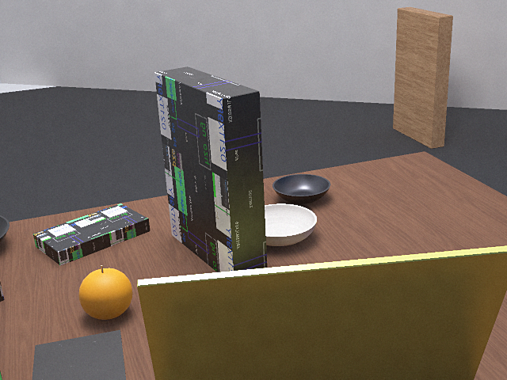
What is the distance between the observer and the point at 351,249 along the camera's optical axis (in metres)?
0.984

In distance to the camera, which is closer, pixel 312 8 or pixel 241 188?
pixel 241 188

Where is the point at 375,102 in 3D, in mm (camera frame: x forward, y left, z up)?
(4349, -816, 584)

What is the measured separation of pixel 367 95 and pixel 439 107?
1.001 metres

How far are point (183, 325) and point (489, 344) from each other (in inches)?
15.29

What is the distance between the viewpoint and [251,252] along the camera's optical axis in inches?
35.31

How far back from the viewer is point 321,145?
3.614 meters

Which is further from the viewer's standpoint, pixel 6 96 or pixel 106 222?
pixel 6 96

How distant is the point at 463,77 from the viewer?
4.086m

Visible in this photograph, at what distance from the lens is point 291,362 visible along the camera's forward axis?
0.625 m

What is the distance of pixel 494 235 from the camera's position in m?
1.004

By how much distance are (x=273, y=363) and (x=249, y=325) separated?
0.066m

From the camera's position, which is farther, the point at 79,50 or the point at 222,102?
the point at 79,50

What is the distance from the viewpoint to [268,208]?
106.9 centimetres

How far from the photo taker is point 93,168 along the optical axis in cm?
344.6

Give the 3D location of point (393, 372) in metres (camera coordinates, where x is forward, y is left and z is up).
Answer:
(0.656, -0.141, -0.184)

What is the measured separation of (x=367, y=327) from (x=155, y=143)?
3.268 metres

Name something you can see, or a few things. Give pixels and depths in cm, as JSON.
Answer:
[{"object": "box", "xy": [90, 233], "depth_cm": 102.0}]
